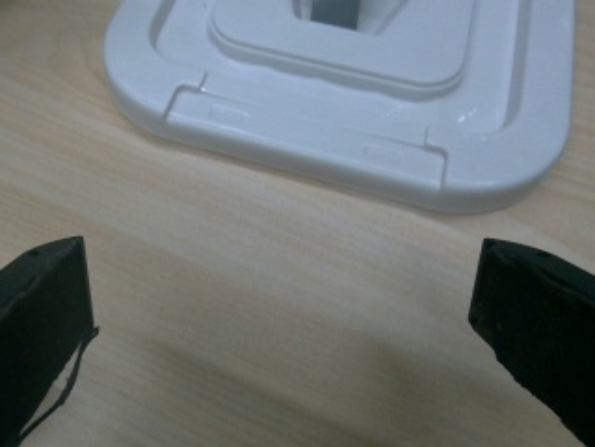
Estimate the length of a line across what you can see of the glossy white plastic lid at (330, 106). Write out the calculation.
Physical size ≈ 15.7 cm
Edges: (118, 106), (569, 106)
Size in pixels = 569 - 118 = 451 px
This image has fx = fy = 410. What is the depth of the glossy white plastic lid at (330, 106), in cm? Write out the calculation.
Depth = focal length × physical size / size in pixels = 410 × 15.7 / 451 = 14.3 cm
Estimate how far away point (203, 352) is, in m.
0.117
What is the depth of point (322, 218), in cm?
13.3
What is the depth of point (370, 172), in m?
0.130
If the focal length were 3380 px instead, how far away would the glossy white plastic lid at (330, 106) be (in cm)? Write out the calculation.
Depth = focal length × physical size / size in pixels = 3380 × 15.7 / 451 = 117.7 cm
